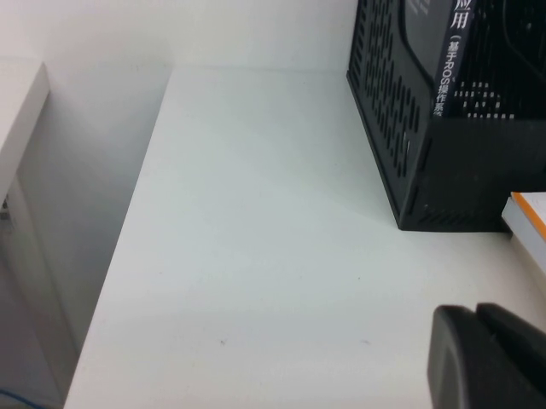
**Question:** Which object, the spot at column 158, row 266 or the spot at column 122, row 198, has more distance to the camera?
**Answer:** Given the spot at column 158, row 266 and the spot at column 122, row 198, the farther one from the lens is the spot at column 122, row 198.

**Question:** In this image, is the spot at column 132, row 225 over 260 mm away from the camera?
**Answer:** Yes

**Question:** depth of the spot at column 403, row 147
Report lengths in millimetres.
**Answer:** The spot at column 403, row 147 lies at roughly 383 mm from the camera.

**Question:** The spot at column 233, row 60 and the spot at column 246, row 283: which of them is farther from the lens?
**Answer:** Between the spot at column 233, row 60 and the spot at column 246, row 283, the one lying at greater depth is the spot at column 233, row 60.

**Question:** How far back from the lens is the spot at column 214, row 50 (millimetres)?
**Answer:** From where the picture was taken, the spot at column 214, row 50 is about 559 mm away.

**Question:** How far apart, point to point, are the spot at column 214, row 50 and the spot at column 122, row 198 (millimetres)?
**Answer:** A straight line from the spot at column 214, row 50 to the spot at column 122, row 198 would be 230 mm long.

